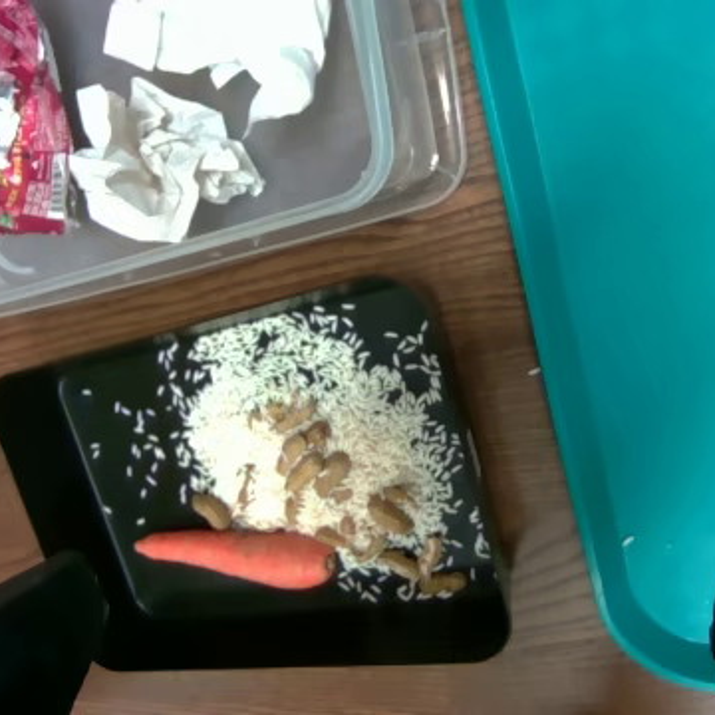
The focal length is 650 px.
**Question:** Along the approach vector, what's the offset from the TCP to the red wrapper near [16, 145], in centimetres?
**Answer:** ~27.2 cm.

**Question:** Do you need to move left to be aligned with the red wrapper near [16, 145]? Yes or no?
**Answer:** Yes.

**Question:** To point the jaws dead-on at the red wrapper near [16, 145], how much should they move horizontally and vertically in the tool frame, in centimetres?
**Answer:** Left: 20.1 cm / up: 2.6 cm.

